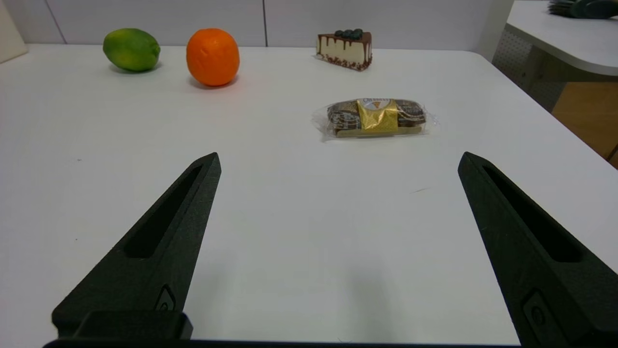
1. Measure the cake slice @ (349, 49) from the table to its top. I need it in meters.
I'd say 0.048 m.
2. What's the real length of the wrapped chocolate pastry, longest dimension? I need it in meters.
My estimate is 0.125 m.
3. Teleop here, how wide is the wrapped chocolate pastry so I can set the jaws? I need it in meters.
Something like 0.043 m.
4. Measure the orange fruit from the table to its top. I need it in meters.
Its top is 0.065 m up.
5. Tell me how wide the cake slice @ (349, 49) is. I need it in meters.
Just about 0.054 m.
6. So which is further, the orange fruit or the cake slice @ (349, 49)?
The cake slice is the farther one.
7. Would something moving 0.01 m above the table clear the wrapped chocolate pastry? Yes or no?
No.
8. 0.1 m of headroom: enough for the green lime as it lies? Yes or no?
Yes.
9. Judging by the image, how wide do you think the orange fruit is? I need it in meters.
Probably around 0.071 m.
